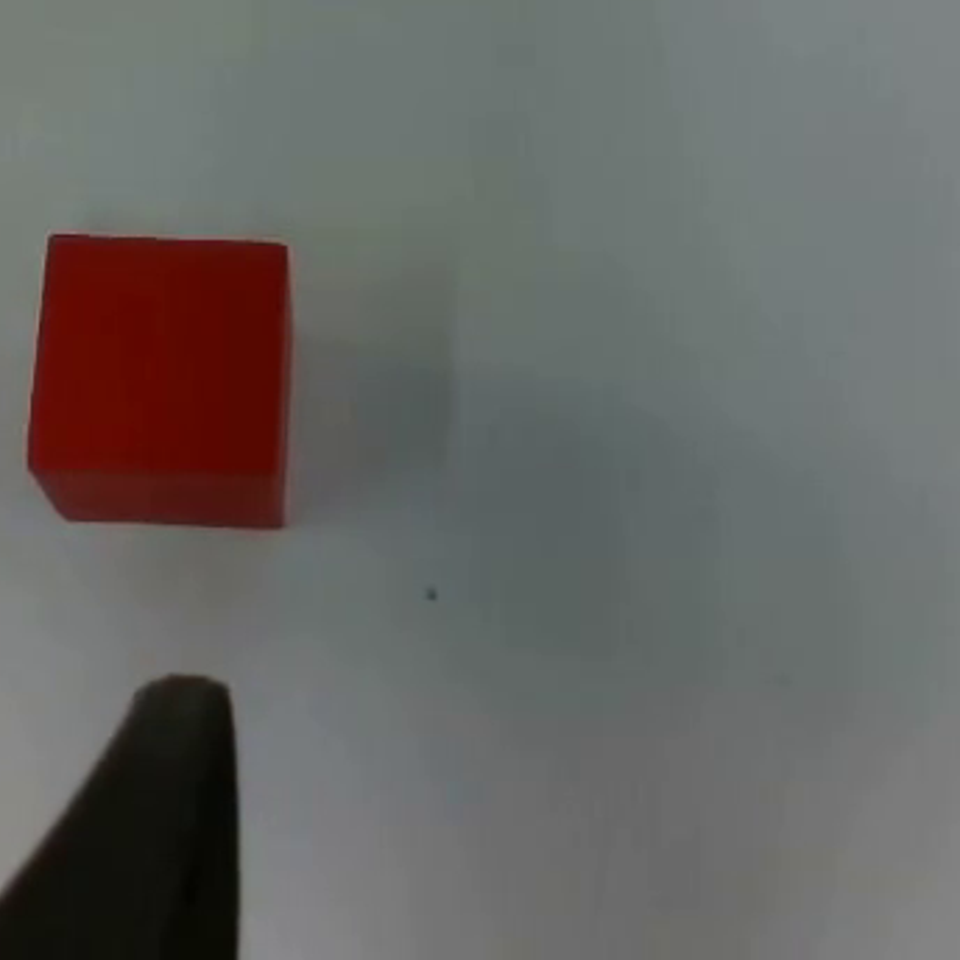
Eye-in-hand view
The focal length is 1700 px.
Operator: I'm about to grab the red cube at (160, 383). How wide is it (millimeters)? No need to be exact. Digits only.
Robot: 49
